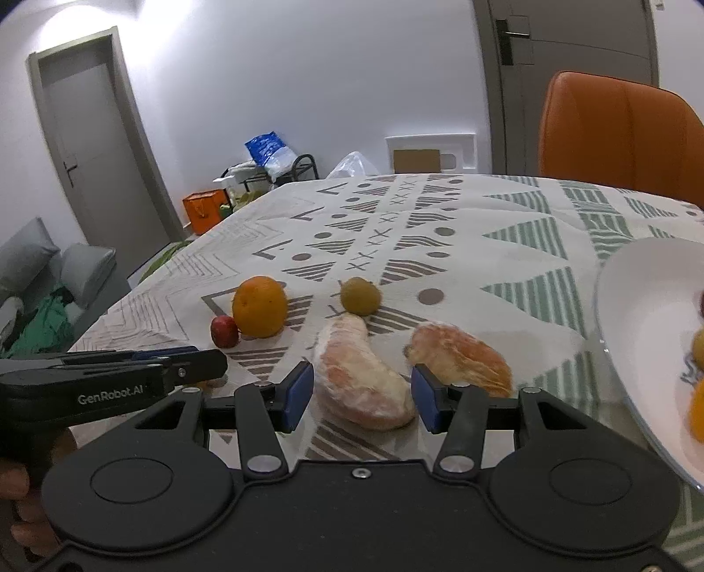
**Question:** If the small yellow-green fruit located at (x=360, y=296) and the brown round fruit located at (x=223, y=328) were packed into a tray keeping their left-to-right order from the photo, which end would the small yellow-green fruit located at (x=360, y=296) go in, left or right?
**Answer:** right

**Question:** The arm nudges the small yellow-green fruit located at (x=360, y=296) directly toward the brown round fruit located at (x=223, y=328). In which image direction does the small yellow-green fruit located at (x=360, y=296) move, left or right?
**Answer:** left

